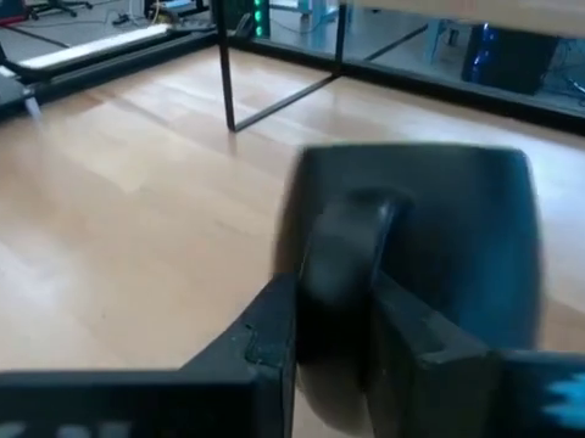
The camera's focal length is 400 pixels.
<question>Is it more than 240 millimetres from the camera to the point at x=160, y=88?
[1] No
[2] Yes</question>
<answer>[2] Yes</answer>
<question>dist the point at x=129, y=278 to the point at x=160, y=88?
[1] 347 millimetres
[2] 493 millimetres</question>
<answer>[1] 347 millimetres</answer>
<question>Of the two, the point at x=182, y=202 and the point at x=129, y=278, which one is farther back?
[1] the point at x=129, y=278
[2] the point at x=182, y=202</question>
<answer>[2] the point at x=182, y=202</answer>
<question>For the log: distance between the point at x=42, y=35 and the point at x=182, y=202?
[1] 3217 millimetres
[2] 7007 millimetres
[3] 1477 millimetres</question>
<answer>[1] 3217 millimetres</answer>
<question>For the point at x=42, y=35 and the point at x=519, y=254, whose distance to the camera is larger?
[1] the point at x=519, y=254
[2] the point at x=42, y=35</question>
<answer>[2] the point at x=42, y=35</answer>
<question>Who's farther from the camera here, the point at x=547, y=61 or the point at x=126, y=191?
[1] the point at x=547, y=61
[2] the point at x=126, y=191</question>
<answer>[1] the point at x=547, y=61</answer>
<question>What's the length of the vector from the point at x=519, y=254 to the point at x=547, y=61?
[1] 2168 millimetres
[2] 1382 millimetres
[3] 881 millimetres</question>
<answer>[1] 2168 millimetres</answer>
